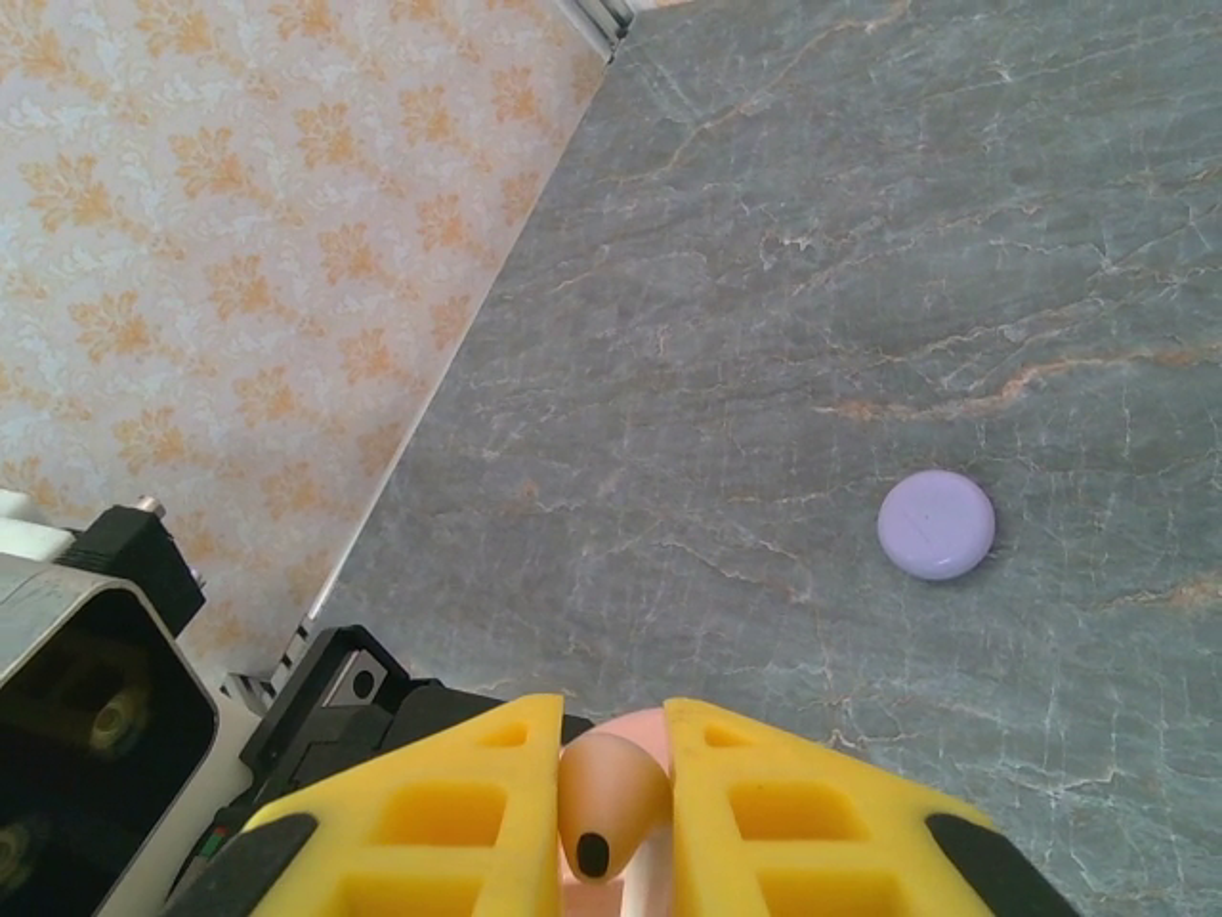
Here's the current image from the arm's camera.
[INFO] the round purple disc width across (cm): 4.7
[INFO] the round purple disc camera range (cm): 32.5
